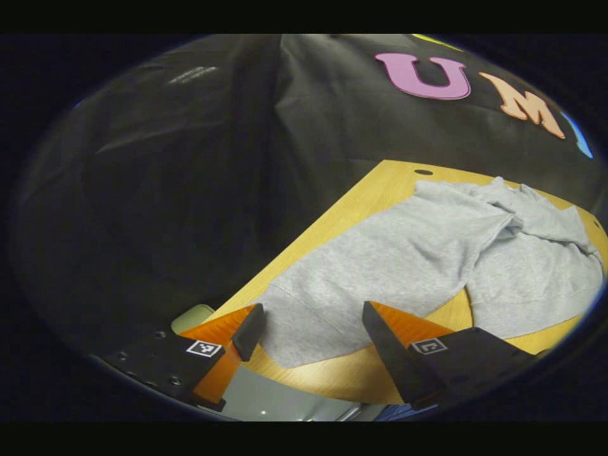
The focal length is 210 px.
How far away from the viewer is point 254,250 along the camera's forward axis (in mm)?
597

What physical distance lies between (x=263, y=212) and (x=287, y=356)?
55.0 cm

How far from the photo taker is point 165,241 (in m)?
0.355

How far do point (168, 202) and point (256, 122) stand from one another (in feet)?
1.076

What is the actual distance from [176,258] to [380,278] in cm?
42.5

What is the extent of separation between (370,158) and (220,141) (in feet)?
1.571

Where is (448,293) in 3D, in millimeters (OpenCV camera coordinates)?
(125, 65, 135)

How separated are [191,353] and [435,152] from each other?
72.9 cm

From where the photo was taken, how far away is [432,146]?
500 millimetres

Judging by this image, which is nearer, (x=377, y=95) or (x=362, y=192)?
(x=362, y=192)

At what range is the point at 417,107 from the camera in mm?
435

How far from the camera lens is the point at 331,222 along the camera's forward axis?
0.248 meters

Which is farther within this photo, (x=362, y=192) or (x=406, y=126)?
(x=406, y=126)

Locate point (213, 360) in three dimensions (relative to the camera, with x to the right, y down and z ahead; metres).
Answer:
(-0.039, 0.062, 0.062)

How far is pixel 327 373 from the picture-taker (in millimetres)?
101

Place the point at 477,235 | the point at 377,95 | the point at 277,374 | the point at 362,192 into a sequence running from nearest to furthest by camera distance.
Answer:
the point at 277,374, the point at 477,235, the point at 362,192, the point at 377,95

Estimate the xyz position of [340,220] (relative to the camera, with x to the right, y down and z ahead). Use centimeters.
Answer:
(4.5, -1.0, 25.0)

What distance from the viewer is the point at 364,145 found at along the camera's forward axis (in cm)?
60.7

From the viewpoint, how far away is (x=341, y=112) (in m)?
0.555

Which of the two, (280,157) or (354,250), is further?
(280,157)

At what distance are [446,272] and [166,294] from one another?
0.542 meters

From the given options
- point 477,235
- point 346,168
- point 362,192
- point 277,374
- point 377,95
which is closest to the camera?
point 277,374

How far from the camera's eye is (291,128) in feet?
2.161
